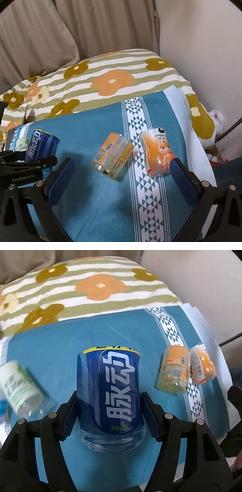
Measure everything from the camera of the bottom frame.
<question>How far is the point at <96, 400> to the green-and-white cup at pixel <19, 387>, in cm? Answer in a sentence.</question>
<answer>The point at <96, 400> and the green-and-white cup at pixel <19, 387> sit about 14.0cm from each other.</answer>
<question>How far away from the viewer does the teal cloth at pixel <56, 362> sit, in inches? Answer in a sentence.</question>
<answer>The estimated depth of the teal cloth at pixel <56, 362> from the camera is 7.8in.</answer>
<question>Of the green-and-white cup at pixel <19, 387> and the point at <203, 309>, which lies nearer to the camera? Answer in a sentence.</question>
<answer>In this photo, of the green-and-white cup at pixel <19, 387> and the point at <203, 309>, the one closer to the camera is the green-and-white cup at pixel <19, 387>.</answer>
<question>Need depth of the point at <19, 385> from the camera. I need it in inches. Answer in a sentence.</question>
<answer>The estimated depth of the point at <19, 385> from the camera is 4.8in.</answer>
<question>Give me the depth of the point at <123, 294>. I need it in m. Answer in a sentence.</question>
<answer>Looking through the camera, the point at <123, 294> is about 0.520m away.</answer>
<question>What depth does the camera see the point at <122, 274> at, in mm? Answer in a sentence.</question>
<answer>From the lens, the point at <122, 274> is about 585mm away.</answer>
